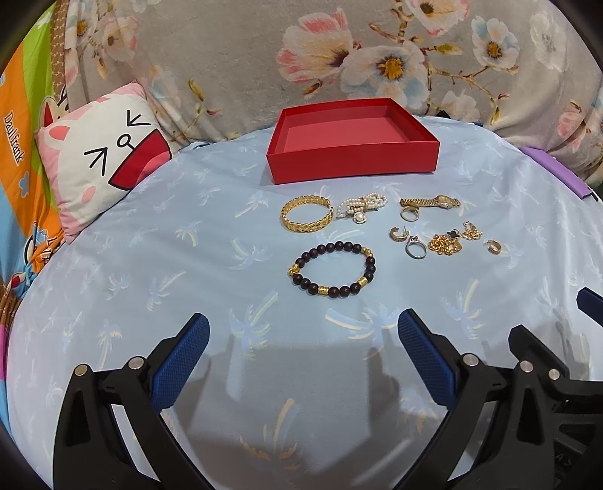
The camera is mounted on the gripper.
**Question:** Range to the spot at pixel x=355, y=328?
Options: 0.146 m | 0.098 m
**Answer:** 0.146 m

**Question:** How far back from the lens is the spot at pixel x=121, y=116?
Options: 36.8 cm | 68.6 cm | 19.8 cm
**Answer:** 36.8 cm

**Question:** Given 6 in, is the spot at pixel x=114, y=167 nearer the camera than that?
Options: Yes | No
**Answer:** No

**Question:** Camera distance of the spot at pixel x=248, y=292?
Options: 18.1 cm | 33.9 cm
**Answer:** 18.1 cm

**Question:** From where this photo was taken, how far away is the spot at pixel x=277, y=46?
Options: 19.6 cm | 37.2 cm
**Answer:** 37.2 cm

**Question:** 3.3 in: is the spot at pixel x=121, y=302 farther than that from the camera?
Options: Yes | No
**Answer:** Yes

